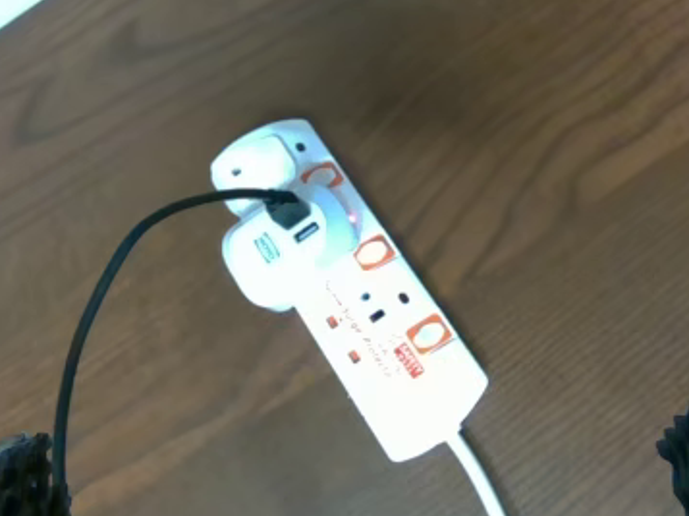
- approach-axis distance from the jaw tips to the socket at pixel column 356, row 317: 22 centimetres
- the white adapter at pixel column 265, row 252 L-R distance from jaws: Left by 4 centimetres
- forward distance from fingertips along the approach axis to the white adapter at pixel column 265, row 252: 22 centimetres
